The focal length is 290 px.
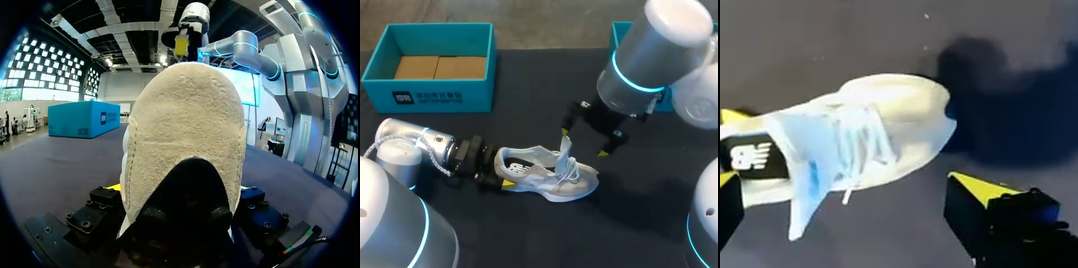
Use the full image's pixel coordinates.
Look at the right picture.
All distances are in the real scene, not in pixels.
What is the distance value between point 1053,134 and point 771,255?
0.393 metres

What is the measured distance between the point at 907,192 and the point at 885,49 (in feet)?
0.519

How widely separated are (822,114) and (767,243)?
0.253 meters

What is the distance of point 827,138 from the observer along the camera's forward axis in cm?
21.6

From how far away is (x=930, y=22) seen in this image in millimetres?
282

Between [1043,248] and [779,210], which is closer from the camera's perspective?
[1043,248]

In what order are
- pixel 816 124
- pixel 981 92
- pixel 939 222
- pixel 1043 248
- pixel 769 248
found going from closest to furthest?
pixel 1043 248 → pixel 816 124 → pixel 981 92 → pixel 939 222 → pixel 769 248

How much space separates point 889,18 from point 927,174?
0.173 m

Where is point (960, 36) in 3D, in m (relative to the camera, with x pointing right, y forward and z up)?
(0.066, 0.281, 0.098)

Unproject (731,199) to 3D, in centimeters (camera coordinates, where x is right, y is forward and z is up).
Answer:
(-6.1, 9.4, -2.8)

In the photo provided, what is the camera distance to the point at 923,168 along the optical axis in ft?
1.021

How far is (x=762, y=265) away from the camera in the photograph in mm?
368

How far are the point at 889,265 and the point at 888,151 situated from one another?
7.48 inches

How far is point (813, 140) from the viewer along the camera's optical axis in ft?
0.681

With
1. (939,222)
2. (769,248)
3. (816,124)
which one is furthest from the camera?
(769,248)

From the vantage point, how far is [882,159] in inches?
9.12

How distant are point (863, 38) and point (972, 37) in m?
0.117

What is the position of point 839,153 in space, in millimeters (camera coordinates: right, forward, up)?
(-47, 225, -16)

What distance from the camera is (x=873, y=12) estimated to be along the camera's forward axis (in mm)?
286

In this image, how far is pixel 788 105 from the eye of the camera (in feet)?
1.041

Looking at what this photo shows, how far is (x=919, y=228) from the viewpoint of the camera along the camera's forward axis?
12.79 inches

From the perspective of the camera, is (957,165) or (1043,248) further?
(957,165)

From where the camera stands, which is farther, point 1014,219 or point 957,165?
point 957,165
